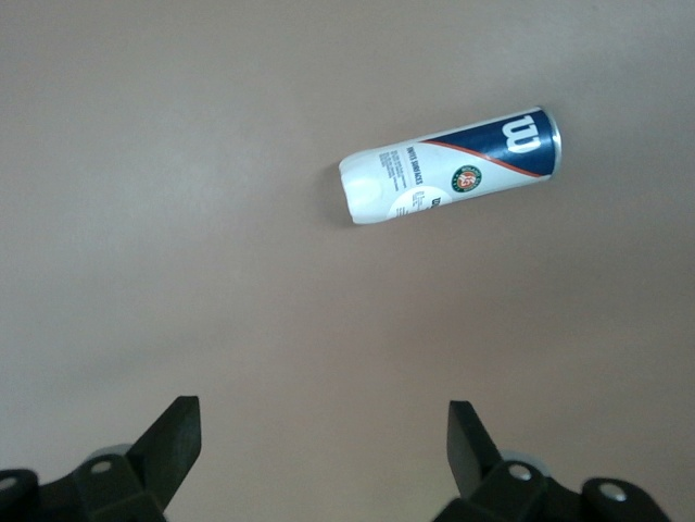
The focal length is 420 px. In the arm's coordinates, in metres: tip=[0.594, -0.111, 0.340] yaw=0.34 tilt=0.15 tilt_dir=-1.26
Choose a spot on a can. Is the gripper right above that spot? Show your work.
Can: at (513, 151)
Going straight down, the gripper lands at: (342, 250)
Gap right in the image ≈ 0.167 m
Gap up in the image ≈ 0.107 m
Image right, in the arm's axes = (cos(yaw), sin(yaw)) = (cos(0.34), sin(0.34)) = (0.943, 0.333)
Image up, in the arm's axes = (-sin(yaw), cos(yaw)) = (-0.333, 0.943)
Move = gap right × image right + gap up × image up = 0.167 × (0.943, 0.333) + 0.107 × (-0.333, 0.943) = (0.122, 0.157) m
Target = tip + move = (0.594, -0.111) + (0.122, 0.157) = (0.716, 0.046) m
Length of the move = √(0.122² + 0.157²) = 0.199 m
Lined up (within 0.02 m)? 0.199 ≥ 0.02, so no
